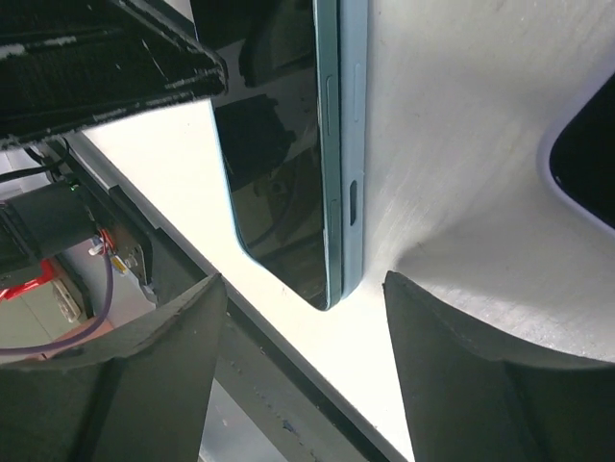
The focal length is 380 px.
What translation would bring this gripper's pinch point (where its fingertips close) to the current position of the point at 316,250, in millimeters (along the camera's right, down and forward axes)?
(5, -12, 4)

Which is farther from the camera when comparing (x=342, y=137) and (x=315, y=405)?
(x=315, y=405)

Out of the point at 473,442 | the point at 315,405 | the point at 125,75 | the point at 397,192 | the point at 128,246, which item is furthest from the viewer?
the point at 128,246

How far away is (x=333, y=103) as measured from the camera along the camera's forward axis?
0.119 meters

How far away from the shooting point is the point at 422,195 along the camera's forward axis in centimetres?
12.9

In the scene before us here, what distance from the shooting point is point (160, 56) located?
4.54 inches

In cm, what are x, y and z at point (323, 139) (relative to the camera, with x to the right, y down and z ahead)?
(0.5, -3.2, 12.5)

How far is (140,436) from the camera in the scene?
0.245ft

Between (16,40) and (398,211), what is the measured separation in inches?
4.91

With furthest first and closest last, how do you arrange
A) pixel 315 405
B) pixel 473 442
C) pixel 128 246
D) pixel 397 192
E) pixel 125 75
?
1. pixel 128 246
2. pixel 315 405
3. pixel 397 192
4. pixel 125 75
5. pixel 473 442

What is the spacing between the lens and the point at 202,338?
11.6cm

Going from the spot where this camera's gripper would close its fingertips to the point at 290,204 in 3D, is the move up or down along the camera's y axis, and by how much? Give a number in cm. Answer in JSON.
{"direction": "up", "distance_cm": 3.0}

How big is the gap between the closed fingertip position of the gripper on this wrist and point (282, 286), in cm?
7.1

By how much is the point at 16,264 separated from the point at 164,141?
191 millimetres

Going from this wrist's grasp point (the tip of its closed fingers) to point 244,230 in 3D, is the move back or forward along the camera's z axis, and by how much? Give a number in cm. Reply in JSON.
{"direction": "forward", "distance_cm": 3.7}

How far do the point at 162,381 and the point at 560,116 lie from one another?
0.377ft

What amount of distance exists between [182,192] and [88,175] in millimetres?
164

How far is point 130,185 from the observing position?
0.311m

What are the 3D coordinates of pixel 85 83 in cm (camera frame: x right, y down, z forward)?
(-6.6, -4.5, 10.9)

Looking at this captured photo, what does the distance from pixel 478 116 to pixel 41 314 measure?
2.925 m

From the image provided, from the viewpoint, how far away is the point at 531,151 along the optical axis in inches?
3.93

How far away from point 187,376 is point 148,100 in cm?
8.5

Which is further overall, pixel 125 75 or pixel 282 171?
pixel 282 171

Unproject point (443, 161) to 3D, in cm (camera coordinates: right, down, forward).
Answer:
(4.3, -2.4, 11.8)

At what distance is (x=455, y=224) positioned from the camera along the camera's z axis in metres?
0.125

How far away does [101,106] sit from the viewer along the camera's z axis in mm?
113
